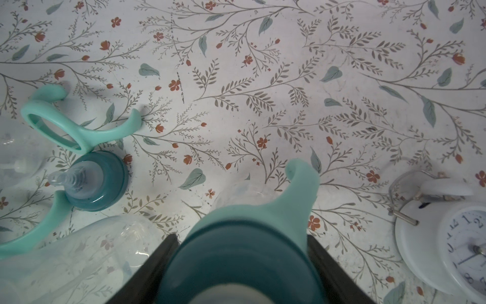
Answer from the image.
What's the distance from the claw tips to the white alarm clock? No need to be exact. approximately 19 centimeters
